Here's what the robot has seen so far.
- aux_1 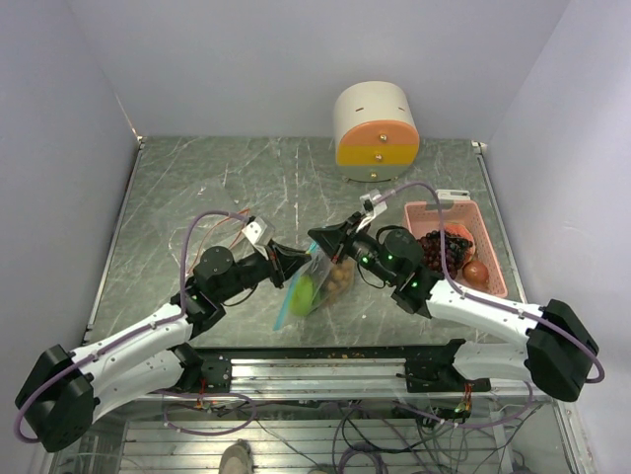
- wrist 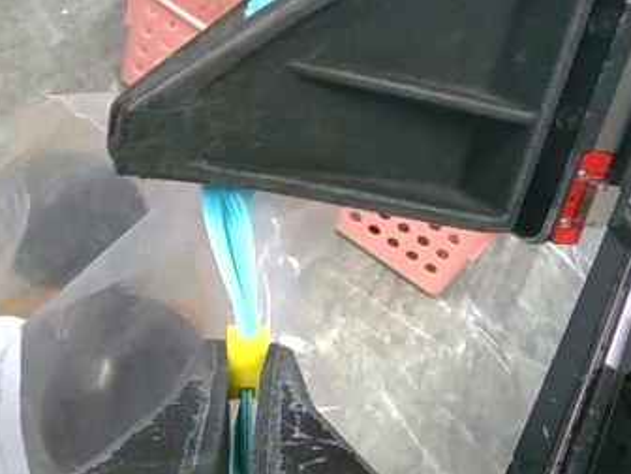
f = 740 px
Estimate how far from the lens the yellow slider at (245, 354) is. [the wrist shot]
Approx. 136mm
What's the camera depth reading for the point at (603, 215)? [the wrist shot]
Approx. 151mm
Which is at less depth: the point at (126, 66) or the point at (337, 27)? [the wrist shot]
The point at (337, 27)
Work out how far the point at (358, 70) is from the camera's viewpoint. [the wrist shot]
Approx. 141mm
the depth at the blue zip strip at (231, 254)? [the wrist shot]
Approx. 145mm
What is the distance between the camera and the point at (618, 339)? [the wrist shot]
Approx. 550mm
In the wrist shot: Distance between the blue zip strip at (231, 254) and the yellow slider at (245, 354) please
Approx. 21mm
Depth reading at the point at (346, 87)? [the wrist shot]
Approx. 142mm
